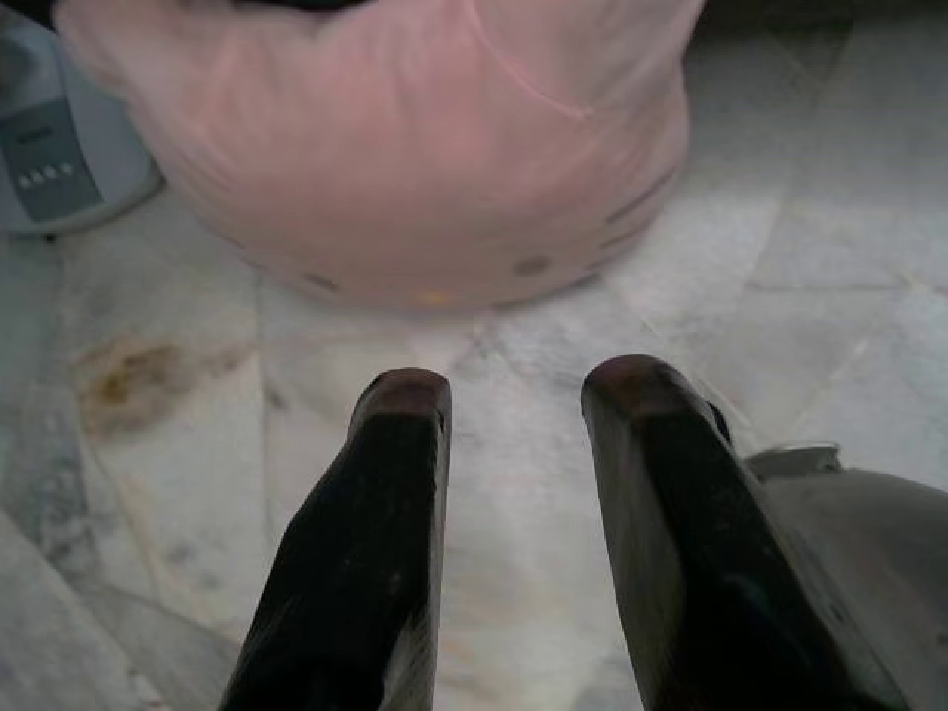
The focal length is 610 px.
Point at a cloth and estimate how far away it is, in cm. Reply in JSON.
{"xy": [446, 154], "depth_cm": 38.1}
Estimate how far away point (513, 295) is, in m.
0.572
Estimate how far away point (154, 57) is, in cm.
37.1
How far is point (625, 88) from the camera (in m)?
0.366
